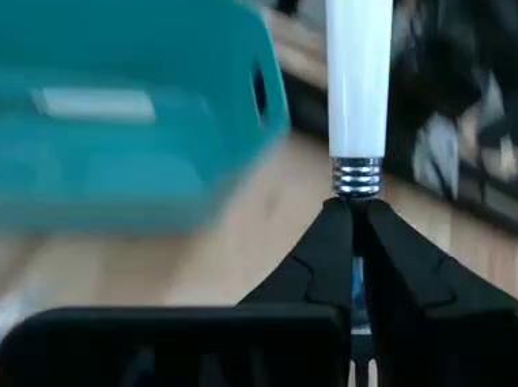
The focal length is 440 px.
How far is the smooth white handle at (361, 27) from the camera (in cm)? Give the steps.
Actual size: about 1.3 cm
Opposite edges: (326, 27), (390, 27)
Size in pixels = 390 - 326 = 64 px
Distance = focal length * actual size / size in pixels = 440 * 1.3 / 64 = 8.9 cm
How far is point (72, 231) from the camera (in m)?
0.301
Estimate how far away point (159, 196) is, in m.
0.273
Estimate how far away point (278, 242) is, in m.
0.368
